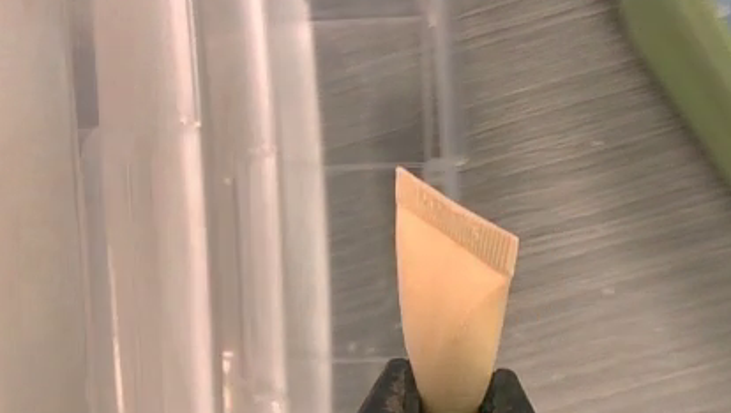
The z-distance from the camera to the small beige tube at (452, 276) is 11.7 centimeters.
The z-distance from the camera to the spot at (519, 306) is 32.3 centimeters.
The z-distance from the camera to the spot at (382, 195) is 33.6 centimeters.
